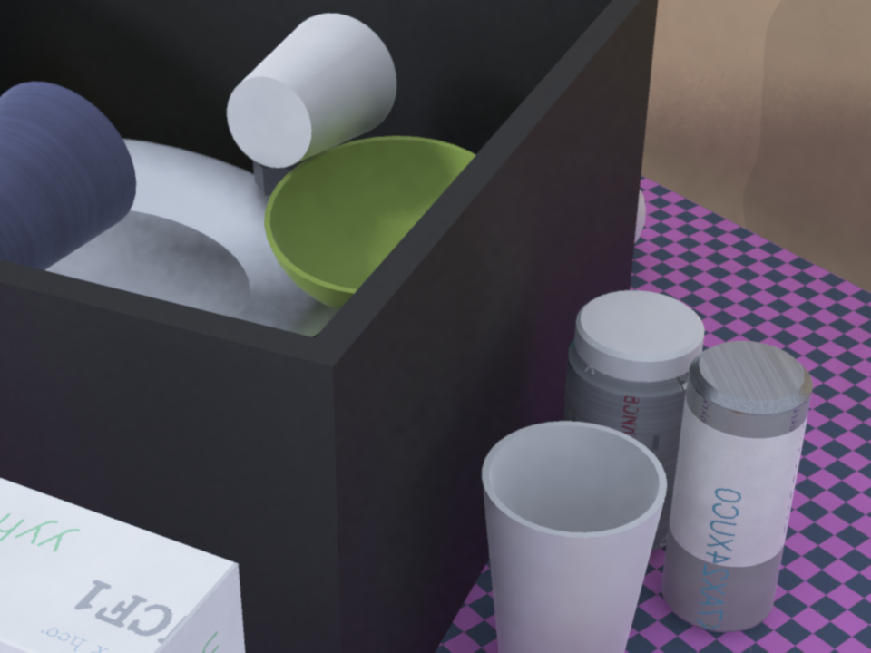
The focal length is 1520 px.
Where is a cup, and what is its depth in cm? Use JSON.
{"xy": [313, 92], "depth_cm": 77.0}
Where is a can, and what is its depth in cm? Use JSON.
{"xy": [734, 483], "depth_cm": 65.9}
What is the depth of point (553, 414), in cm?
81.1
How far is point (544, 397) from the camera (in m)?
0.785
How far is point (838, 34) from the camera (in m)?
0.964
